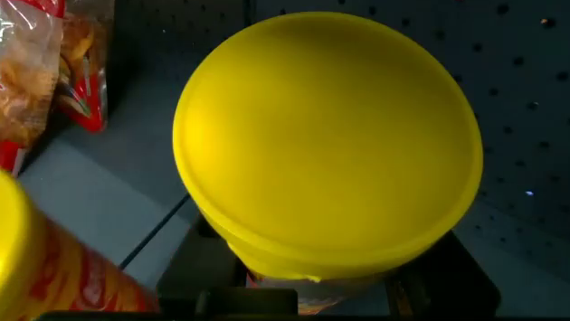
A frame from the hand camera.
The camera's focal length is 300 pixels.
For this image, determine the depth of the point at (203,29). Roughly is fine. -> Approx. 346 mm
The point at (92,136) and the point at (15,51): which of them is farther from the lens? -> The point at (92,136)
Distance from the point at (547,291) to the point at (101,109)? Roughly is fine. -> Approx. 515 mm
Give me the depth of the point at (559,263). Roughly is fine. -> Approx. 277 mm
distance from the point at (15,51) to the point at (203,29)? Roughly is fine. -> Approx. 182 mm
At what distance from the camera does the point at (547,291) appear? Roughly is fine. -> Approx. 280 mm
